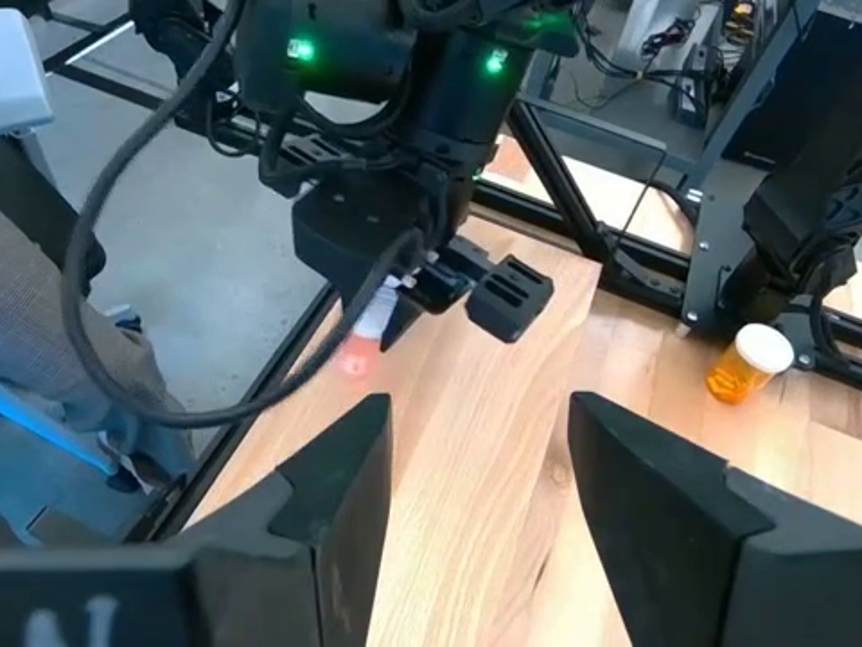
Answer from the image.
Left/right offset of the orange bottle near 756,358 with respect to the end effector? Right: 26 centimeters.
